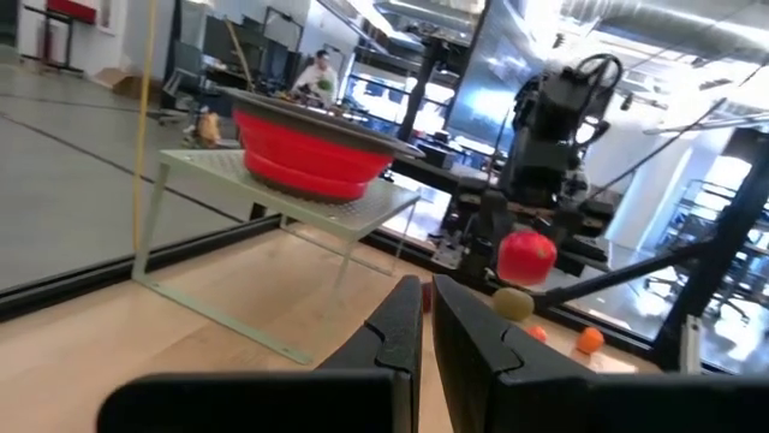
Compared with the spot now at the image centre, does the fruit at <525, 255> slip out of the picture earlier or later when the camera turns left?
Answer:
earlier
Suppose the picture is shown in a mirror. Does the fruit at <525, 255> then appear on the left?
Answer:
yes
